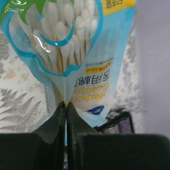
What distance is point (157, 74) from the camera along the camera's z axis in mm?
483

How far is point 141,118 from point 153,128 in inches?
1.81

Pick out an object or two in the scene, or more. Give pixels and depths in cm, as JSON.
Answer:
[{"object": "packet", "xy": [67, 41], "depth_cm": 10.1}]

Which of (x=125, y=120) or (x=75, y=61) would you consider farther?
(x=125, y=120)

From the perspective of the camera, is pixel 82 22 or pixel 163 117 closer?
pixel 82 22

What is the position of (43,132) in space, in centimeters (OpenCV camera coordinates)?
(-2.1, 2.4, 7.8)

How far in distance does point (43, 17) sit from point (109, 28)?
0.147 feet

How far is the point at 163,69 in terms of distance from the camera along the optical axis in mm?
464

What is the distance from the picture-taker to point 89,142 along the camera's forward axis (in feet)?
0.108

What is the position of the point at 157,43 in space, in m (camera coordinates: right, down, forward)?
(0.200, -0.117, 0.463)

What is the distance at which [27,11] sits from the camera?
0.088 m

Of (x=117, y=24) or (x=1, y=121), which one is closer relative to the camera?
(x=117, y=24)

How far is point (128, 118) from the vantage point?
1.459ft

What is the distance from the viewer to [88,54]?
115 millimetres

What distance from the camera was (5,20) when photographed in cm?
8.7

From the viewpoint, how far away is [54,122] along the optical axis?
93 millimetres

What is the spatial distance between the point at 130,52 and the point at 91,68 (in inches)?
15.91

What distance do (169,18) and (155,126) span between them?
1.056ft
